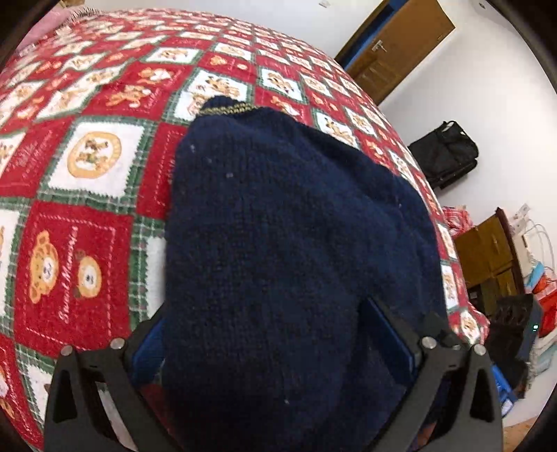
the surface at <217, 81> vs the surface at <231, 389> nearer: The surface at <231, 389>.
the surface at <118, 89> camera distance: 14.9 cm.
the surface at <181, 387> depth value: 6.3 cm.
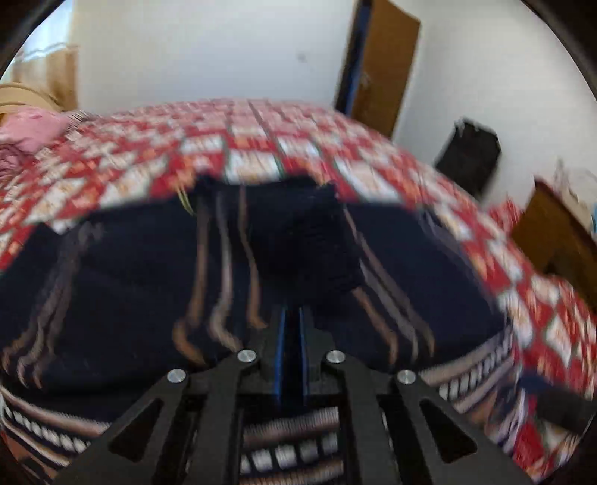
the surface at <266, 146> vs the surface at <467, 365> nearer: The surface at <467, 365>.
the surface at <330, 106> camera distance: 201.0 cm.
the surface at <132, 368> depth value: 9.0 cm.
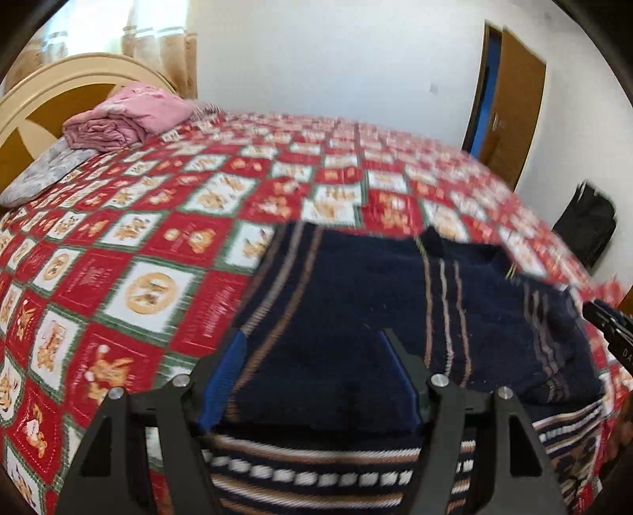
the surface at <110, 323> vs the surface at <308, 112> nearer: The surface at <110, 323>.
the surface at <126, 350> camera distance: 14.7 cm.
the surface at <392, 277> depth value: 20.2 cm.
